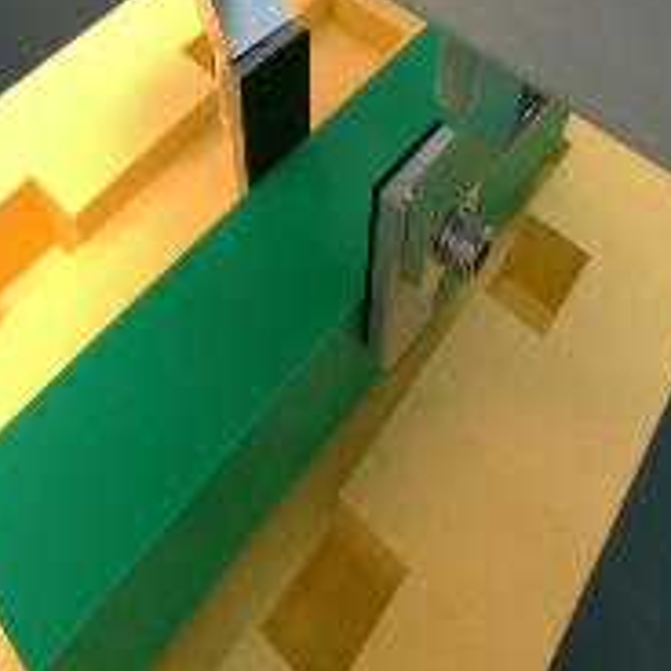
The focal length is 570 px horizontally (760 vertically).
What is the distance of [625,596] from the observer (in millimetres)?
197

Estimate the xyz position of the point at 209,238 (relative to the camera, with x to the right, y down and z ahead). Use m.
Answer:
(-0.029, -0.017, 0.131)

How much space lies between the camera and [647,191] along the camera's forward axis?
205 millimetres

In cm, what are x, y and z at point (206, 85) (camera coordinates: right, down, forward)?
(-4.9, -7.1, 21.8)

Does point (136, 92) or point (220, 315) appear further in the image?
point (136, 92)

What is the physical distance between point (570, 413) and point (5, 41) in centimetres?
31.7

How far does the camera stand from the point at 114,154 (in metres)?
0.199

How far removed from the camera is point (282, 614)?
15.7cm

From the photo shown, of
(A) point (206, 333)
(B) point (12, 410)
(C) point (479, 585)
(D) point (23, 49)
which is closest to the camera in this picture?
(A) point (206, 333)

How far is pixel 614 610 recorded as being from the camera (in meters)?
0.194

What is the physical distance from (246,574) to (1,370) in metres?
0.092

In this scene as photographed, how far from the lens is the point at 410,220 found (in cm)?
10.9

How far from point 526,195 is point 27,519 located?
176 millimetres

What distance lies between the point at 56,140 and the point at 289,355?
135 millimetres

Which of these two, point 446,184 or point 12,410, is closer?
point 446,184

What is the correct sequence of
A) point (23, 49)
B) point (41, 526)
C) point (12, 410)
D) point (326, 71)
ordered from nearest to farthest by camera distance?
point (41, 526)
point (12, 410)
point (326, 71)
point (23, 49)

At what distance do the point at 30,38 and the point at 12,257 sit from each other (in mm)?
160

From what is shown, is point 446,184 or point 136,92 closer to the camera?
point 446,184

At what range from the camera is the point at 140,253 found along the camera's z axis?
0.192 meters

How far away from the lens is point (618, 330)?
177 mm

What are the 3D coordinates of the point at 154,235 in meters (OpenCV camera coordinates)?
(-0.063, -0.026, 0.196)

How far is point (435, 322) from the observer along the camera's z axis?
187 mm
